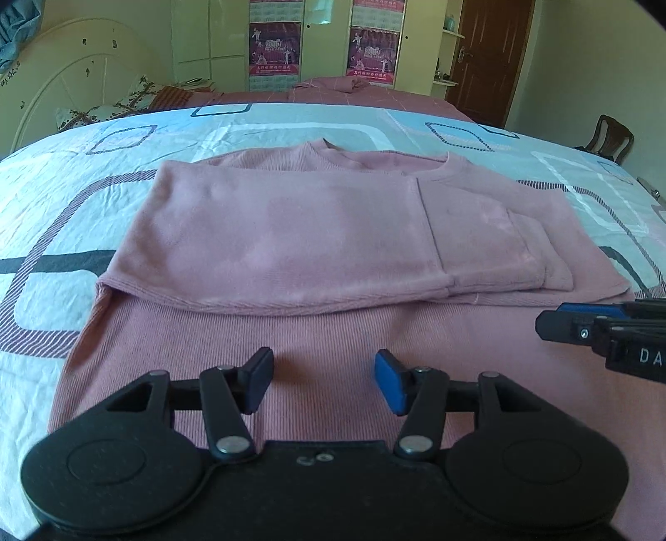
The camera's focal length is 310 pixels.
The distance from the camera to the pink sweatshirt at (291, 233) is 22.6 cm.
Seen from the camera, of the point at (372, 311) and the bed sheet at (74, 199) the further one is the bed sheet at (74, 199).
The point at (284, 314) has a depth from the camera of 17.7 cm.
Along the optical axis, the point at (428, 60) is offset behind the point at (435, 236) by 170.0 cm.
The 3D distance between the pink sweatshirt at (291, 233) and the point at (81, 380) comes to 17.5 cm.
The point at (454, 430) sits 13.1 cm from the camera.
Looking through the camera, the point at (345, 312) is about 18.3 cm away.
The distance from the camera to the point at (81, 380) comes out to 12.7 cm.
